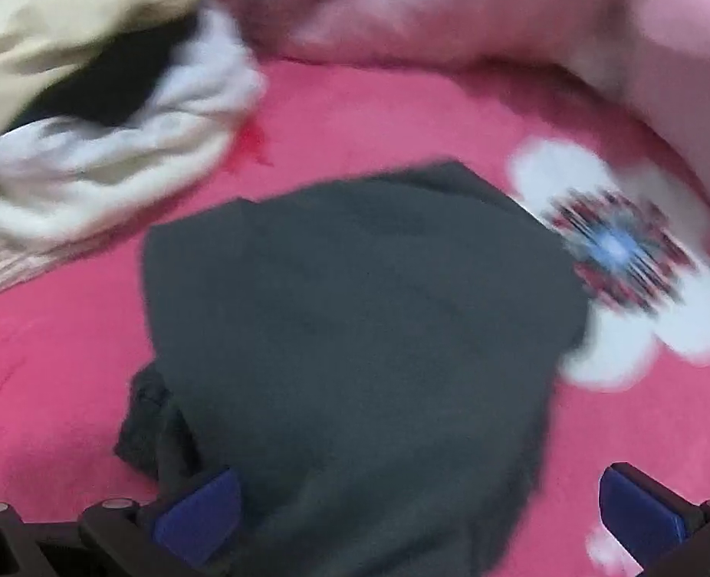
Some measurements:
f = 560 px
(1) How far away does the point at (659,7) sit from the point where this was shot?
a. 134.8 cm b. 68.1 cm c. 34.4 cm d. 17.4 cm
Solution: c.
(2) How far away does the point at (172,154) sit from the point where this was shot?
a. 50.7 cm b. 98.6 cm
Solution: a.
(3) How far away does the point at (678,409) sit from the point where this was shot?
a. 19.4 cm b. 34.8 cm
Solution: b.
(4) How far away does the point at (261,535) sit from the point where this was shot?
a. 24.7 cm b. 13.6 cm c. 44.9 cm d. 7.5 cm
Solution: a.
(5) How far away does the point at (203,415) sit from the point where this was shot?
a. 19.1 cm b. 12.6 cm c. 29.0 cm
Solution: c.
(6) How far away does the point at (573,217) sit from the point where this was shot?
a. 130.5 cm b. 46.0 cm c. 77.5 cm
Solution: b.
